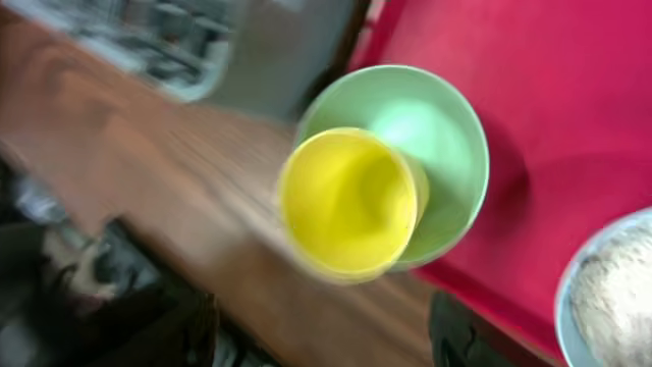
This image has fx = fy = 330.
<question>From where this photo was taken, how far away is point <210, 349>?</question>
<answer>89 millimetres.</answer>
<question>Say how far the yellow cup at <347, 202> is from point <415, 304>.</question>
<answer>~92 millimetres</answer>
<question>Can you estimate how far point <185, 189> is from point <388, 107>?</question>
<answer>They're about 238 millimetres apart.</answer>
<question>Tell me the distance from the camera to point <431, 21>.</question>
<answer>Looks like 222 millimetres.</answer>
<question>400 millimetres — is the yellow cup at <347, 202> closer than that to the camera? True or false?</question>
<answer>True.</answer>
<question>Is it point <415, 304> or point <635, 318> that's closer to the camera?</question>
<answer>Point <635, 318>.</answer>
<question>In this image, is point <150, 103> over 490 millimetres away from the camera? True or false?</question>
<answer>False.</answer>
